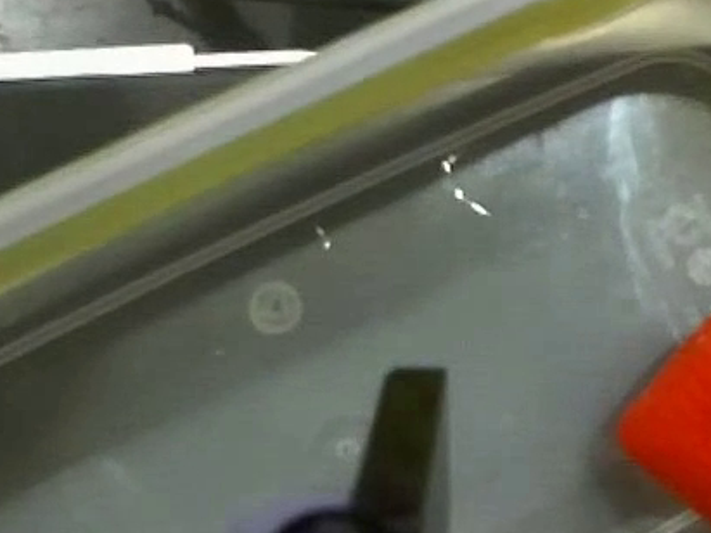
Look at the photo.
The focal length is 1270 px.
Operator: How far is the point at x=312, y=23 located from the point at x=357, y=333 in centimeters? Roughly is fine.
Robot: 12 centimetres
Operator: What distance is the point at x=495, y=49 from the camera at in centimeters? Roughly is fine.
Robot: 21 centimetres
Operator: Is the point at x=296, y=395 less than 9 centimetres away from where the picture was taken?
Robot: no
Operator: What's the depth of the point at x=677, y=11 in this frame in centimeters? Roughly is fine.
Robot: 22 centimetres
